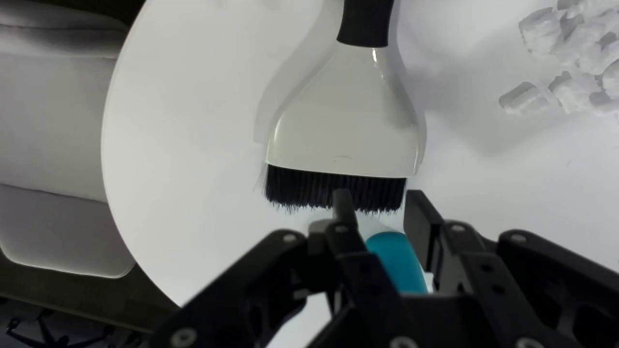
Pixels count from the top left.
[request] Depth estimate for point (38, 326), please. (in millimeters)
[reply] About 2916 mm.
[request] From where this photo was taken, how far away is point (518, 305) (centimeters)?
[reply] About 8.2 cm.
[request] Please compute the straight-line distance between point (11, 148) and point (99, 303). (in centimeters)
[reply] About 250.1 cm.
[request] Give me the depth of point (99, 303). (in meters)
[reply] About 2.818 m.
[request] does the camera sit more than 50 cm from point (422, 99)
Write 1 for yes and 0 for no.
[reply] 0
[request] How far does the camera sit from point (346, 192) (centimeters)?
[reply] About 16.2 cm.
